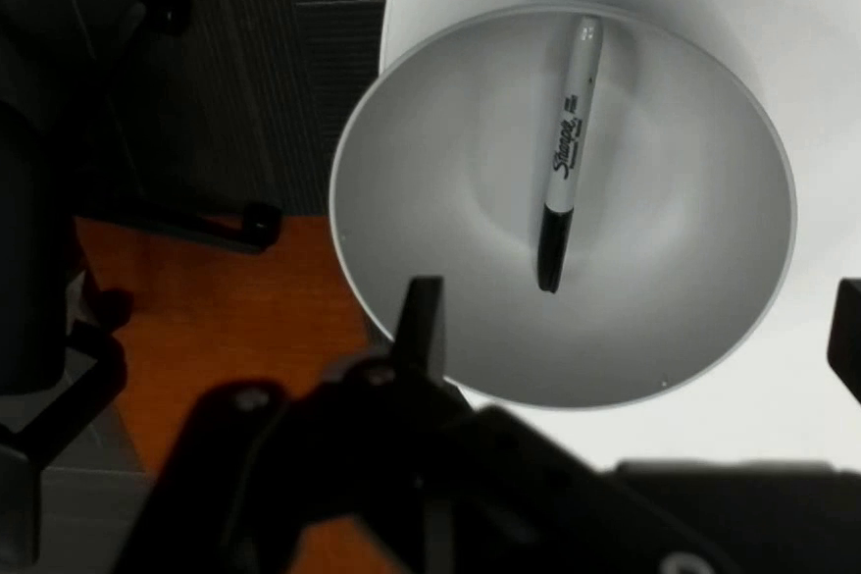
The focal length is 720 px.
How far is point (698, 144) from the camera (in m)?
0.307
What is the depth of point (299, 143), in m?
1.123
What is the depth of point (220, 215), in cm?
120.9
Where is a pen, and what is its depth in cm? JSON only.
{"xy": [570, 147], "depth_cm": 29.7}
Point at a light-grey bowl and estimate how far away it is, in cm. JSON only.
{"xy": [682, 260], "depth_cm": 32.9}
